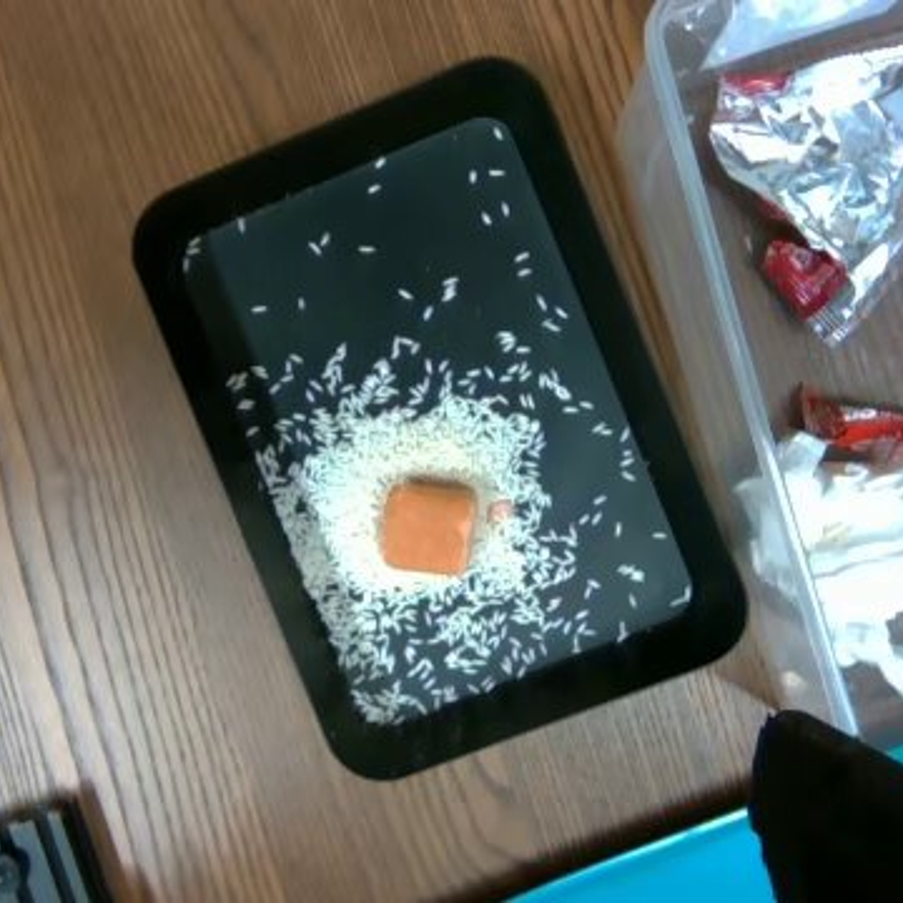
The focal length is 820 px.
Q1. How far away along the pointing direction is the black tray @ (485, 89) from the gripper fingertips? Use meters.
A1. 0.331 meters

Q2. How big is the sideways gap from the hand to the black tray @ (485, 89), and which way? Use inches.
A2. right: 2.1 inches

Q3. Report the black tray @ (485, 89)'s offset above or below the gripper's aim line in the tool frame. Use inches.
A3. up: 2.3 inches

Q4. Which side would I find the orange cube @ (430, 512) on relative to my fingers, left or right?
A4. right

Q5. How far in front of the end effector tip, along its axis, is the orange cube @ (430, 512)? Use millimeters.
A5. 237 millimeters

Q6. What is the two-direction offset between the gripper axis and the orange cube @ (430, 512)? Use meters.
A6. right: 0.027 meters, then down: 0.107 meters

